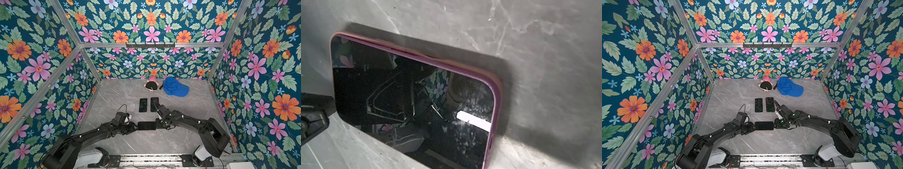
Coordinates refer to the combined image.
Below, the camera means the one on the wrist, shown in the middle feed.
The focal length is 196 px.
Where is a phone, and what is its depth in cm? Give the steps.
Location: (413, 110)
Opposite edges: (396, 149), (424, 53)
Apparent size = √((424 − 396)² + (149 − 53)²) = 100 px
Actual size ≈ 7.4 cm
Depth = focal length × actual size ÷ apparent size = 196 × 7.4 ÷ 100 = 14.5 cm
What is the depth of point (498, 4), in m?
0.113
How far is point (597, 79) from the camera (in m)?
0.102
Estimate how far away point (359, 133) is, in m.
0.193
